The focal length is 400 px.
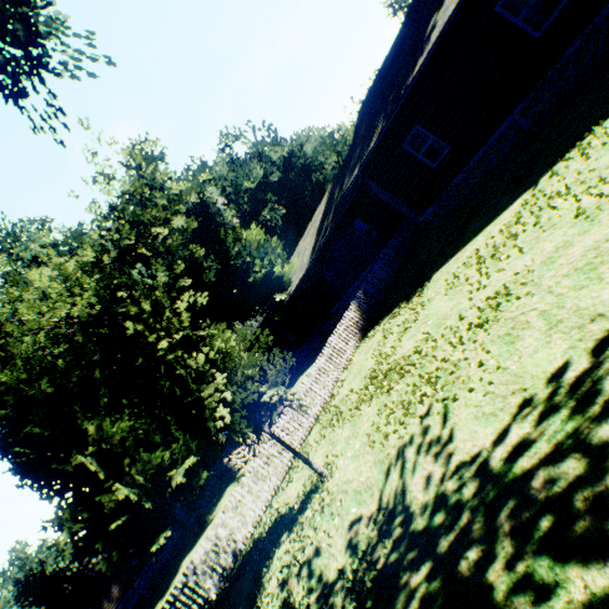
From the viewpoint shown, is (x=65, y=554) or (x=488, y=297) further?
(x=65, y=554)

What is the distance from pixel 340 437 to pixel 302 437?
3.96m

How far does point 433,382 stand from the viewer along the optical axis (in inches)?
313

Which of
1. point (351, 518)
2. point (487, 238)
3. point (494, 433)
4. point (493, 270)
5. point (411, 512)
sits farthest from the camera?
point (487, 238)

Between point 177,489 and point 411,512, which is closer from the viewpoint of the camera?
point 411,512

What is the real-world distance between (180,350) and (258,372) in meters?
2.24

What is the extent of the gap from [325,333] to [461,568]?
1302 inches

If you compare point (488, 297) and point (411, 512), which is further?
point (488, 297)

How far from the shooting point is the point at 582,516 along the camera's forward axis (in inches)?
140

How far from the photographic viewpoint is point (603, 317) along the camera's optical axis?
513 centimetres

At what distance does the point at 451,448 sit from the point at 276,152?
42841mm

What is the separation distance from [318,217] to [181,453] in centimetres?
1947

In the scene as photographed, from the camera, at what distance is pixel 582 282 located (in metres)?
5.91

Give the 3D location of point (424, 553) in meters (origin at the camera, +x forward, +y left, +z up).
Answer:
(5.19, -1.56, -3.26)

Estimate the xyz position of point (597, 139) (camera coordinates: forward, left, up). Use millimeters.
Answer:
(8967, -6091, 3435)

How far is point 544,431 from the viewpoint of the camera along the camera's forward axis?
15.5 feet

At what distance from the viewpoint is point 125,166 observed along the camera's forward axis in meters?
28.9

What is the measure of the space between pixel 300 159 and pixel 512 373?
40.6 m

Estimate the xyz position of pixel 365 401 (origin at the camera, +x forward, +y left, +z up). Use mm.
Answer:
(11386, -1693, -2773)

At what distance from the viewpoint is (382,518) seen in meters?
6.94

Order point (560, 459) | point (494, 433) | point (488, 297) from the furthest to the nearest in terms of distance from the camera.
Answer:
1. point (488, 297)
2. point (494, 433)
3. point (560, 459)

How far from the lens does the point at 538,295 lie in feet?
22.2

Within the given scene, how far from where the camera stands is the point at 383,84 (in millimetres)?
17904
